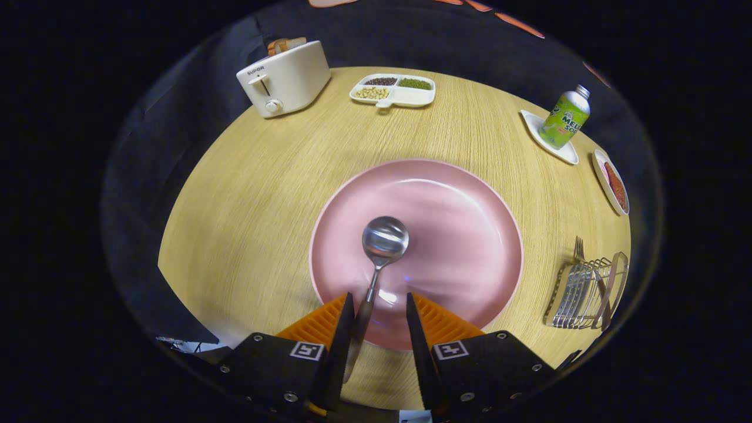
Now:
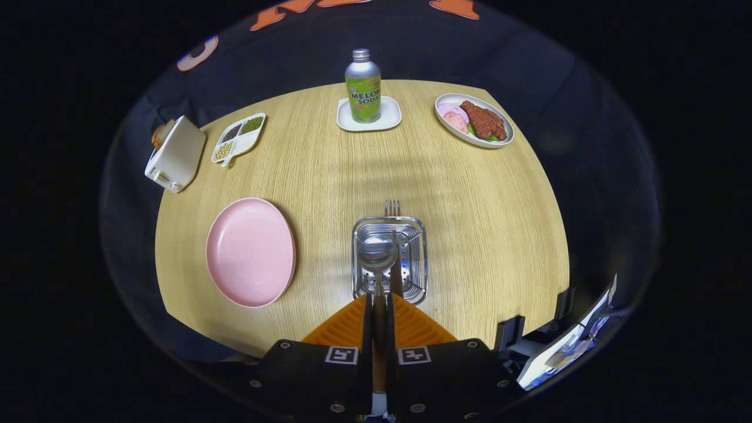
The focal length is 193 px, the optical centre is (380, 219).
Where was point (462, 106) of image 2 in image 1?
[605, 166]
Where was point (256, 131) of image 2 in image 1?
[426, 92]
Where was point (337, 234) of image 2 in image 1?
[543, 258]
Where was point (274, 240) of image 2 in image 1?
[473, 246]
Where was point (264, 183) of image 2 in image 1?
[452, 155]
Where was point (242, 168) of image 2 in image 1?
[406, 123]
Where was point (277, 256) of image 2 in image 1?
[470, 272]
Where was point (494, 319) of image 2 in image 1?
out of view
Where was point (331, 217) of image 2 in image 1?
[539, 237]
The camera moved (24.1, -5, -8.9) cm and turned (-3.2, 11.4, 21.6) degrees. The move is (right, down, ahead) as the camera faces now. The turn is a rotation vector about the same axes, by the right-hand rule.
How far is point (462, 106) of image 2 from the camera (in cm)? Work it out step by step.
Same point in image 1: (605, 166)
Lens distortion: too large to triangulate
Estimated depth: about 36.7 cm
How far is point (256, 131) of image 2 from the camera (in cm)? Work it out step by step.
Same point in image 1: (426, 92)
Lens distortion: too large to triangulate
Estimated depth: about 36.9 cm
